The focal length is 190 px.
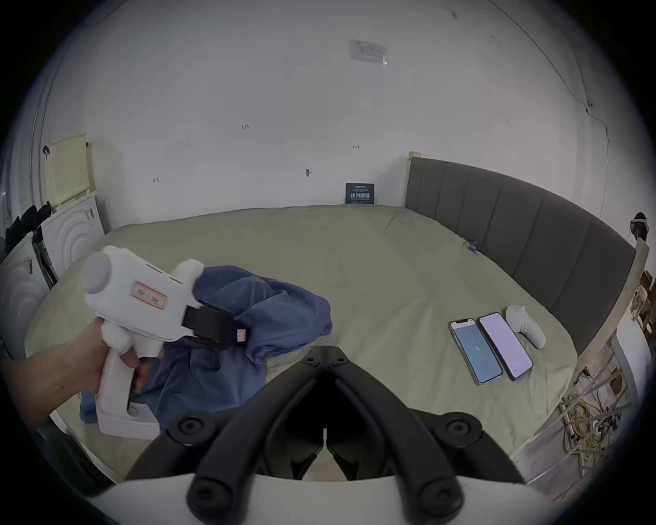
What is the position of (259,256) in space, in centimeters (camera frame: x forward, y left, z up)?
(54.0, 19.8, 1.9)

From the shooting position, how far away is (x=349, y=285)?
43.6 centimetres

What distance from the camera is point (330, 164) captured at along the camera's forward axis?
1.010 metres

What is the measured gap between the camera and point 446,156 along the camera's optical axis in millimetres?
1046

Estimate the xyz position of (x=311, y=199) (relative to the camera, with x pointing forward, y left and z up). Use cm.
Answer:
(109.7, 9.6, 37.2)

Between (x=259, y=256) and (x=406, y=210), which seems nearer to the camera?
(x=259, y=256)

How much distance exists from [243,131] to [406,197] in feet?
3.277

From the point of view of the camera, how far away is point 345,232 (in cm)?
68.9

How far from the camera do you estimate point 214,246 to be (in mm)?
589

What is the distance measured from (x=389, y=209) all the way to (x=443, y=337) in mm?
834

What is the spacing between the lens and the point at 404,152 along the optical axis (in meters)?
1.015

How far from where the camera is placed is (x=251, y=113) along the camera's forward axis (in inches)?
30.87

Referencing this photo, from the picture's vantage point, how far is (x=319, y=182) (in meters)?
1.051

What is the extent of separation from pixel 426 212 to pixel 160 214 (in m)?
1.592

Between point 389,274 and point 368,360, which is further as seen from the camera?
point 389,274

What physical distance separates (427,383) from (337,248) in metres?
0.436

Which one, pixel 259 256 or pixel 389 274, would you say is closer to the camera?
pixel 389 274
